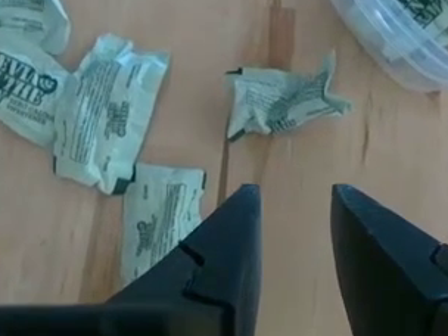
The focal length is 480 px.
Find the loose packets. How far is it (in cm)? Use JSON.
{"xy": [109, 108], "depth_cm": 17.1}
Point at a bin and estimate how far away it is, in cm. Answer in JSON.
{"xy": [382, 28], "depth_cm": 15.9}
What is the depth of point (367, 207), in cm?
9.2
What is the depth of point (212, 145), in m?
0.183
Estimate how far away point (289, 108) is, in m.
0.178
